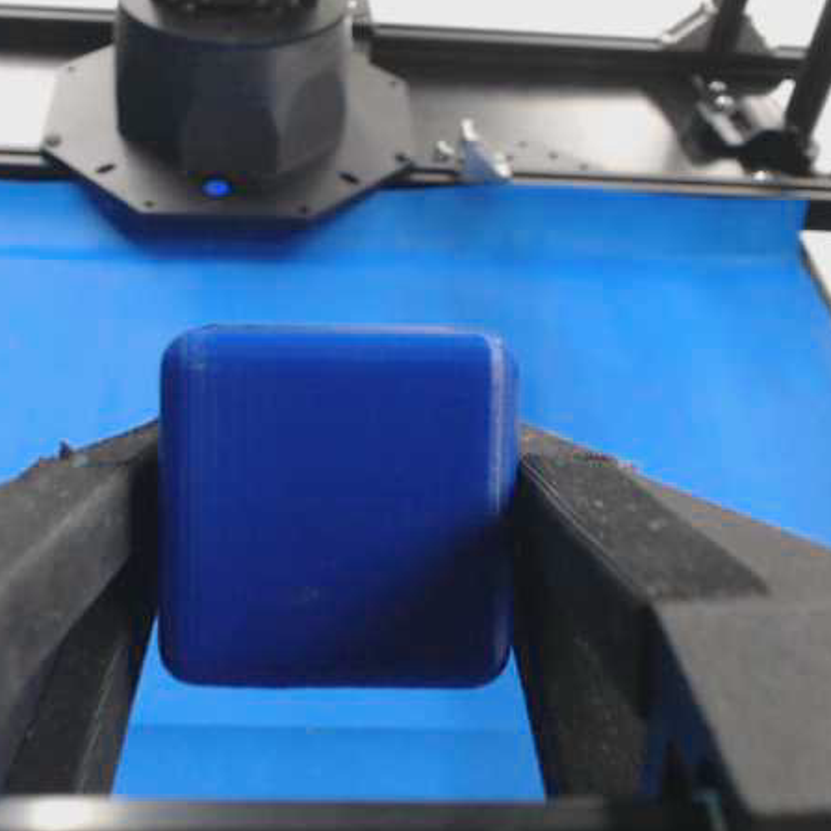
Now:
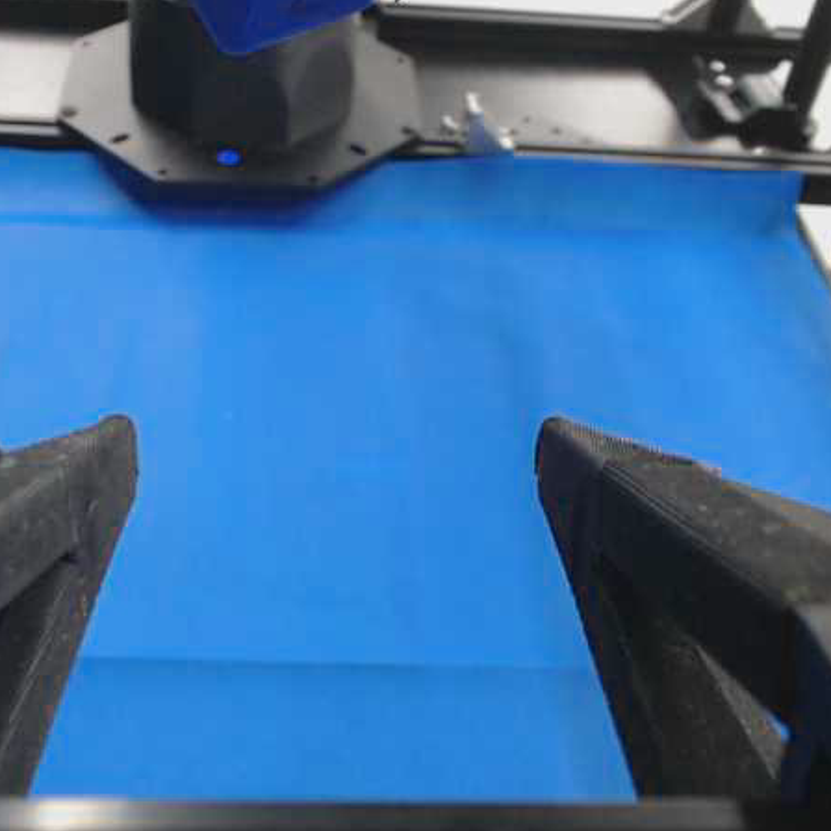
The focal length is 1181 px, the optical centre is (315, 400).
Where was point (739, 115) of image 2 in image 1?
[740, 138]
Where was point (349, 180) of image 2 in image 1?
[341, 211]
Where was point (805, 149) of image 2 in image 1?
[808, 173]
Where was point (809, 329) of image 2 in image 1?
[814, 362]
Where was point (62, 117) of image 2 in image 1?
[46, 147]
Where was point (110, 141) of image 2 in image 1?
[95, 172]
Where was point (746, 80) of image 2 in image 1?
[747, 102]
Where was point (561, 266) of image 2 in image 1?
[558, 297]
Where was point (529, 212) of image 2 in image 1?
[525, 241]
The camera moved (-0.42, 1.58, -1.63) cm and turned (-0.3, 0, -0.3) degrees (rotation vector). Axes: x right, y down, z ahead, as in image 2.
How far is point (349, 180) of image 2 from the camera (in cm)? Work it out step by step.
In image 1: (341, 211)
Lens distortion: small
Corrected for the turn = (341, 211) rotated by (0.3, 0, 0.3) degrees = (342, 205)
Parallax in y = 205 - 180 = 25 px
Pixels from centre = 205 - 400 = -195 px
Depth = (focal length · move down - pixels from centre · move ahead) / parallax = (1181 · 1.58 - (-195) · (-1.63)) / 25 = (1865.98 - 317.85) / 25 = 1548.13 / 25 = 61.9 cm
